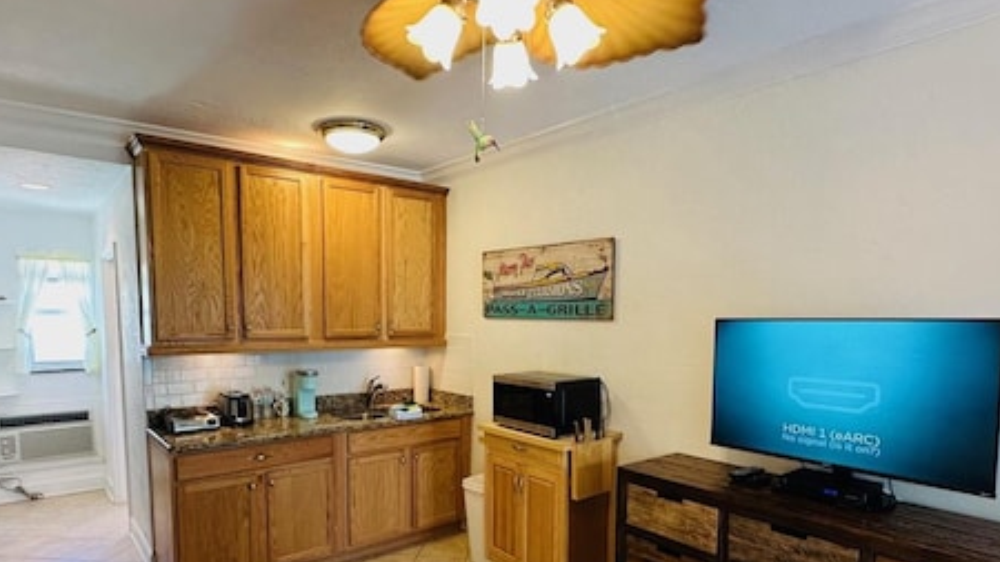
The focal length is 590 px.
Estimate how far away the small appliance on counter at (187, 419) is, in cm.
344.9
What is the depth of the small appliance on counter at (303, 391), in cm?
387.9
